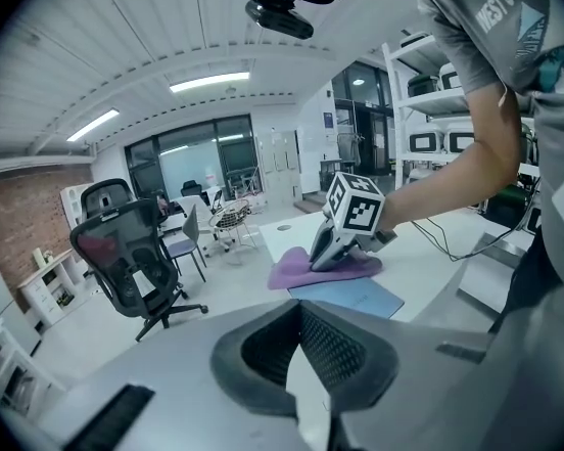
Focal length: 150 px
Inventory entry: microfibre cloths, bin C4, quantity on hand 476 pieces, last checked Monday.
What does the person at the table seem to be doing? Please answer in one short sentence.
They seem to be handling a purple cloth on the white table, perhaps folding it or wiping with it.

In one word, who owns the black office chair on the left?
Unknown

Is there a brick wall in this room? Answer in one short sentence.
Yes, there is a brick wall on the left side.

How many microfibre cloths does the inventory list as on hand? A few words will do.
476 pieces

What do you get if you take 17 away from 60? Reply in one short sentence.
Taking 17 away from 60 leaves 43.

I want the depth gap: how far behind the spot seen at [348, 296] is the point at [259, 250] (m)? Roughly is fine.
1.9

